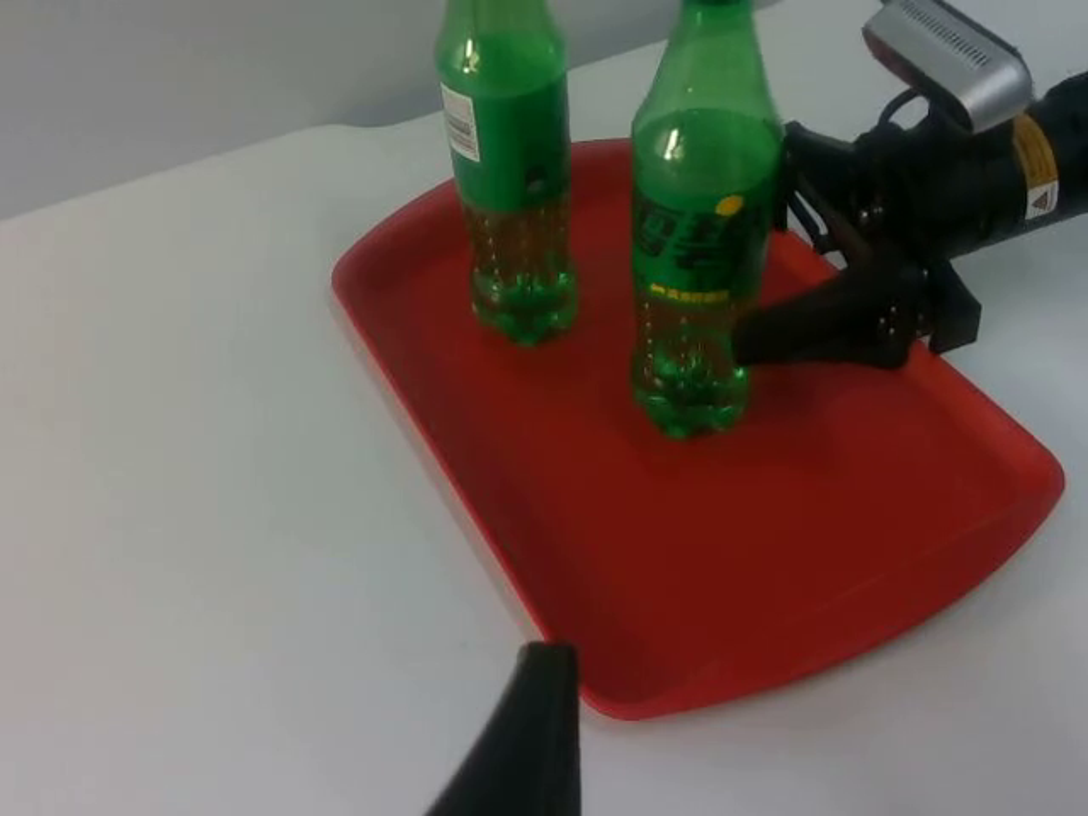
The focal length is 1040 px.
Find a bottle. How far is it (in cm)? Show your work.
Position in the image: (708, 126)
Edges: (633, 218), (772, 218)
Span in pixels = 772 - 633 = 139 px
Real span ≈ 5.8 cm
Depth = focal length × real span / span in pixels = 1040 × 5.8 / 139 = 43.4 cm
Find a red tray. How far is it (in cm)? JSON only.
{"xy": [711, 570], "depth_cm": 48.1}
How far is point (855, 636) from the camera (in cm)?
44.6
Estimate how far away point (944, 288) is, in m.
0.427
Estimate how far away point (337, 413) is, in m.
0.562
